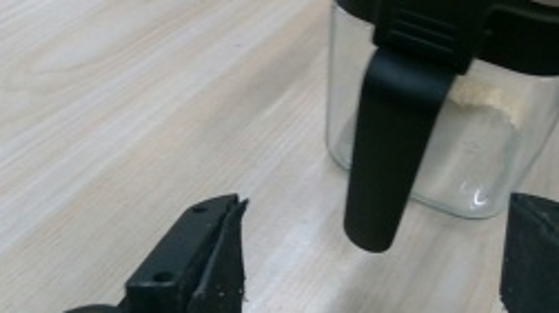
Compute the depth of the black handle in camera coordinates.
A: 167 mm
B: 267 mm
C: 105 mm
C
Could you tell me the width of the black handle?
16 mm
